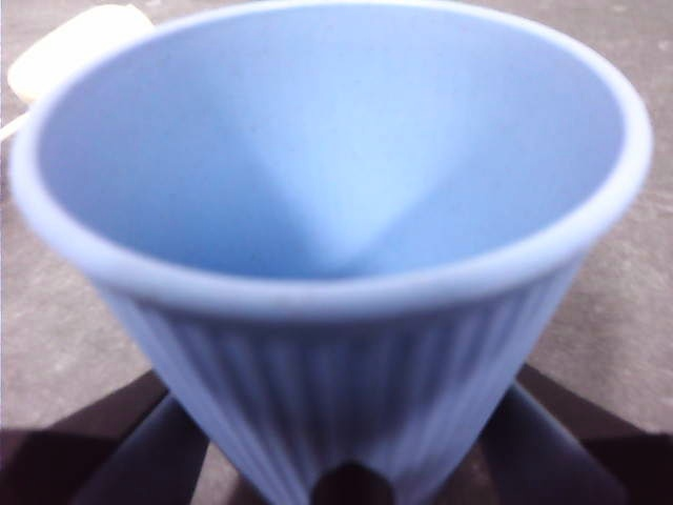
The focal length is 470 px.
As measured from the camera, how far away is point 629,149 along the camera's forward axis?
0.057 m

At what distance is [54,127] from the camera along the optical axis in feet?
0.223

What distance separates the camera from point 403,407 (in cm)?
6.2

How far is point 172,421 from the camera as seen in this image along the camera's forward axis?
3.30 inches

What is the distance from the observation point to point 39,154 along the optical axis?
62mm

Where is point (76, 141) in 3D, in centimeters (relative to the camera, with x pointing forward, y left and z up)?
(7.2, 4.1, 1.7)

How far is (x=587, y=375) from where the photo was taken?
5.89 inches

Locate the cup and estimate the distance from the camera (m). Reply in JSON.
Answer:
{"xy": [337, 264], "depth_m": 0.126}

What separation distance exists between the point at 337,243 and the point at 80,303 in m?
0.117

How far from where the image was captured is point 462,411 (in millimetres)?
69

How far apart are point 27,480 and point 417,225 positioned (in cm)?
8.7

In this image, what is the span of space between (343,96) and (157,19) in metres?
0.369

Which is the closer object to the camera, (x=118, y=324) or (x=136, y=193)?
(x=136, y=193)

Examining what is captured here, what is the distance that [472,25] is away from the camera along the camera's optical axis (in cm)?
9.0

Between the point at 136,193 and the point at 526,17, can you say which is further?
the point at 526,17

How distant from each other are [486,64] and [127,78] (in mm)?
65

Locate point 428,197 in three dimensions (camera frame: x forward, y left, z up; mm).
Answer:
(110, -19, 12)

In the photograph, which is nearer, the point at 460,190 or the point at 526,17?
the point at 460,190
